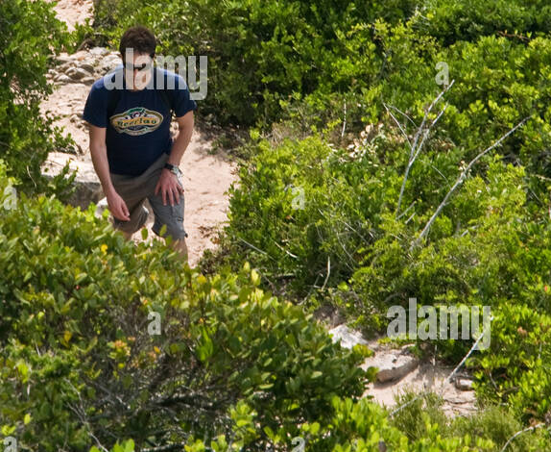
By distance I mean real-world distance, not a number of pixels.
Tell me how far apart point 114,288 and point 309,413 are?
3.84 feet

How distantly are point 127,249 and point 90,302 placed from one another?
1.88 ft

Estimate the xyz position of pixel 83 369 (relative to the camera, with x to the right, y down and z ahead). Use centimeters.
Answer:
(-94, 70, 477)

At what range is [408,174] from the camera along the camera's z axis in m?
9.01

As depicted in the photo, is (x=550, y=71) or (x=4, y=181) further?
(x=550, y=71)

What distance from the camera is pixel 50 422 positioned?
4543 mm

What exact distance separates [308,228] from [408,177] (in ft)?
3.88

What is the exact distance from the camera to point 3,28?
381 inches

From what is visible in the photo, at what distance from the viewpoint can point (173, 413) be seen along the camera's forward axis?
16.2ft

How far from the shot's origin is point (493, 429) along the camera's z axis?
6704mm

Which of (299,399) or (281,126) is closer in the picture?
(299,399)

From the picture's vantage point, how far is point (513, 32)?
11162mm

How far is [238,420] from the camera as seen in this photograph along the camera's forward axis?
4.52 meters

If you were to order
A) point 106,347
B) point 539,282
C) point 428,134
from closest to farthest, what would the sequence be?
point 106,347 < point 539,282 < point 428,134

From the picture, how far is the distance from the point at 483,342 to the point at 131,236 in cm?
273

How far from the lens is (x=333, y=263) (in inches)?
334

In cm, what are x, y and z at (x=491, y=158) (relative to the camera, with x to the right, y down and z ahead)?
(199, -65, 932)

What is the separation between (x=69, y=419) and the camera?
4.57 m

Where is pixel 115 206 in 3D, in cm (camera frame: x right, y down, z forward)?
(-119, -14, 717)

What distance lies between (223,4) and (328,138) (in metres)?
2.25

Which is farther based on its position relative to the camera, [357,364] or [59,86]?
[59,86]

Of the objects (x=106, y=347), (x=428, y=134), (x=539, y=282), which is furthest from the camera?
(x=428, y=134)

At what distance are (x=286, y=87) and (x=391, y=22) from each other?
1530 millimetres
